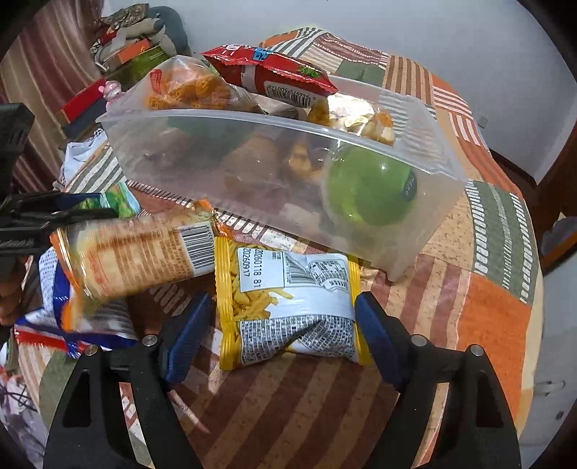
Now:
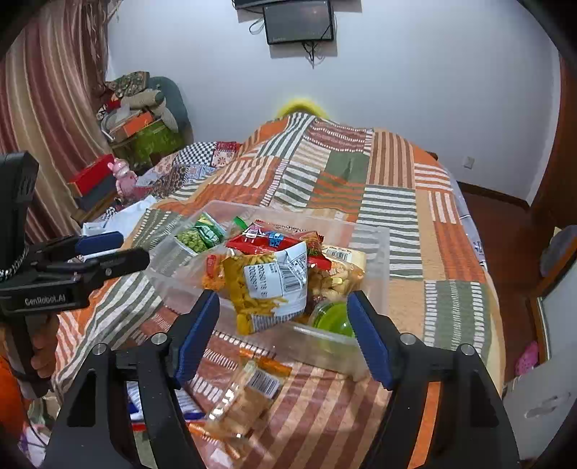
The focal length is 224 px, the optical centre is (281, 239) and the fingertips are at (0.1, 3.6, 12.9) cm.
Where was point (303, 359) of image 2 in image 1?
[309, 236]
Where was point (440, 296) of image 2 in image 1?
[481, 195]
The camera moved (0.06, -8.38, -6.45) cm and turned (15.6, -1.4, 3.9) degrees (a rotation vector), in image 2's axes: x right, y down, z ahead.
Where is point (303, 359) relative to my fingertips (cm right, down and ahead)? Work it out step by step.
Same point in image 1: (309, 236)
Lens distortion: too large to triangulate
Depth: about 18.7 cm
Right of the camera: about 2.0 cm
Down from the camera: about 11.2 cm
Offset = (right, down, depth) - fingertips = (2.0, 11.2, 18.7) - (0.1, 3.6, 12.9) = (1.9, 7.6, 5.8) cm
Between the fingers? no
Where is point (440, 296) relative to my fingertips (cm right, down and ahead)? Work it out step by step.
Same point in image 1: (481, 195)
Lens distortion: too large to triangulate
Depth: about 21.3 cm
Right of the camera: about 19.2 cm
Down from the camera: about 6.9 cm
Offset = (right, down, depth) - fingertips = (19.2, 6.9, 21.3) - (0.1, 3.6, 12.9) = (19.1, 3.3, 8.4) cm
Between the fingers? no
